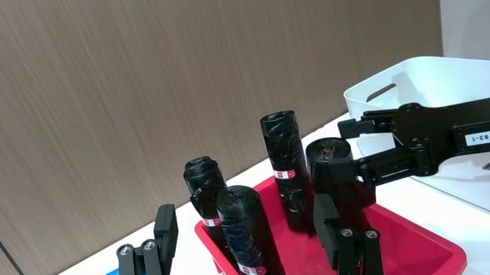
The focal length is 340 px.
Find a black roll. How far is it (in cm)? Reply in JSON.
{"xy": [245, 226], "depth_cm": 28.7}
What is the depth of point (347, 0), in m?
0.682
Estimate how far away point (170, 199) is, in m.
0.584
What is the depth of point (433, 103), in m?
0.612
